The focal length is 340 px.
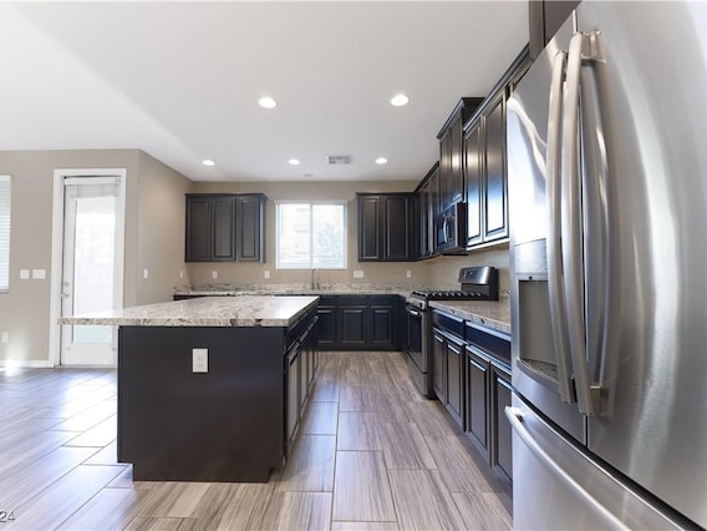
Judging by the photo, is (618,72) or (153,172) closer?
(618,72)

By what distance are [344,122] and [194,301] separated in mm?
2267

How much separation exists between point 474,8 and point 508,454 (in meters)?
2.42

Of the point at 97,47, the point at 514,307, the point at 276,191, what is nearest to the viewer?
the point at 514,307

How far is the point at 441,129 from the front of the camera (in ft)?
11.8

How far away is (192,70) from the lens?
8.36 ft

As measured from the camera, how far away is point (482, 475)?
194 cm

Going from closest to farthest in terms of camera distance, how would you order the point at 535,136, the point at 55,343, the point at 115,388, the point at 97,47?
the point at 535,136 < the point at 97,47 < the point at 115,388 < the point at 55,343

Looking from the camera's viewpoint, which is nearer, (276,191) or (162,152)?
(162,152)

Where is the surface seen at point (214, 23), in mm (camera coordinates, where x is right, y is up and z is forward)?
(-863, 1499, 2070)

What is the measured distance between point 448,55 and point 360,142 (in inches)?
66.4

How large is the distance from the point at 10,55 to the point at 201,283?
372 centimetres

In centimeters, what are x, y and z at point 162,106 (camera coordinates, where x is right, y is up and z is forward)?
(-178, 147, 309)

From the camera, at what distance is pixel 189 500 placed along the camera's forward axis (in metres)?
1.68

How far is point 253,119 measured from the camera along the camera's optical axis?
3.35 metres

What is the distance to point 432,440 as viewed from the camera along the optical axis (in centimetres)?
234

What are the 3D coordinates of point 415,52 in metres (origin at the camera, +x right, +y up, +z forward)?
(0.43, 1.49, 2.39)

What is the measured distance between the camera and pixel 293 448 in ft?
7.21

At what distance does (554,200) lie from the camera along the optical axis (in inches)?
29.2

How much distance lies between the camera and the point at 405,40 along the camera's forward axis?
227cm

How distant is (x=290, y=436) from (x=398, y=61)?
2659 mm

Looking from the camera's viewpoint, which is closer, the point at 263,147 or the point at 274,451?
the point at 274,451

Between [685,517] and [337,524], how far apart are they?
139 centimetres
